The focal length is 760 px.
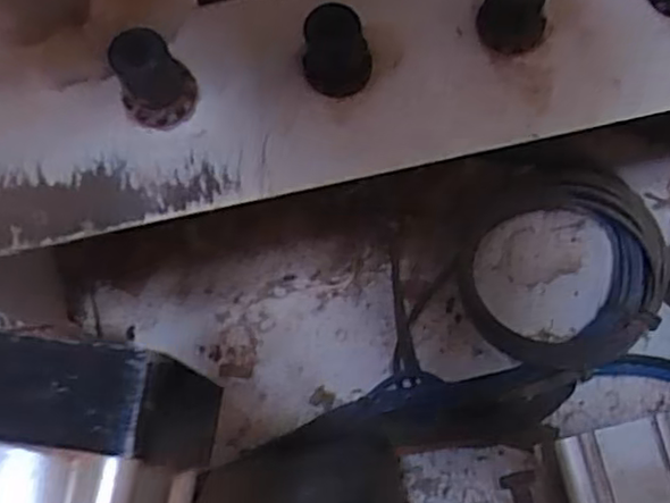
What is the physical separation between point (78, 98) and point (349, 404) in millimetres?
280

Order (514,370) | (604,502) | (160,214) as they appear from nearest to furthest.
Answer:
1. (604,502)
2. (160,214)
3. (514,370)

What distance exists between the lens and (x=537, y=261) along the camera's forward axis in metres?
0.60

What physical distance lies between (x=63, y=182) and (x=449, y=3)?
23.4cm

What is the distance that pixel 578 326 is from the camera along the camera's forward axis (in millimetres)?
573

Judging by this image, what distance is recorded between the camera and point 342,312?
0.59 meters

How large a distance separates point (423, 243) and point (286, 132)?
0.21 m

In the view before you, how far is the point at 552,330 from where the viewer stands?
57.6 cm

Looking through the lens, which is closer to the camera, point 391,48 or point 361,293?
point 391,48

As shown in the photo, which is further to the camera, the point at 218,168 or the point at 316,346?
the point at 316,346

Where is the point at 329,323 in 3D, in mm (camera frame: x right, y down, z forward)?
(-3, 57, 592)

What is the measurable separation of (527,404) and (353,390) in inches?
5.20

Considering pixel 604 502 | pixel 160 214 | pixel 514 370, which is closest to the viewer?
pixel 604 502

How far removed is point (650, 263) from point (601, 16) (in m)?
0.20

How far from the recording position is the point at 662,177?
1.998ft

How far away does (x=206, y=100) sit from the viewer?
431 mm

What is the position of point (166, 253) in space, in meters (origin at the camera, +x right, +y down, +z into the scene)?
(-0.131, 0.004, 0.618)

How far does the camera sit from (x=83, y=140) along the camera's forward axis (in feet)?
1.41

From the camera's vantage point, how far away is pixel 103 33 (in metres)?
0.43

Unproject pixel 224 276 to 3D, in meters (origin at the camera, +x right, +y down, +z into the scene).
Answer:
(-0.085, 0.021, 0.608)

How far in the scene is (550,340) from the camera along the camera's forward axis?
0.57 m

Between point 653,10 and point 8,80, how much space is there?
360 millimetres
